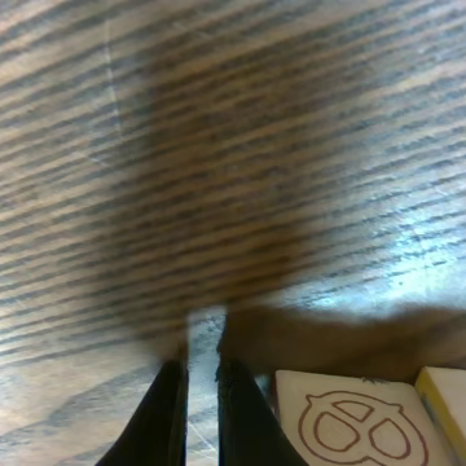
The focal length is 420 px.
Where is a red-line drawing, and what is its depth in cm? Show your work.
Location: (356, 409)
Edge pixels: (298, 426), (418, 430)
Size in pixels = sqrt((418 - 298)^2 + (430 - 426)^2) = 120 px
Physical size ≈ 2.3 cm
Depth = focal length * physical size / size in pixels = 420 * 2.3 / 120 = 8.0 cm
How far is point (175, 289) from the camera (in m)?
0.087
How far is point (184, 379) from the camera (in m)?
0.094
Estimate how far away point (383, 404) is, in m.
0.083
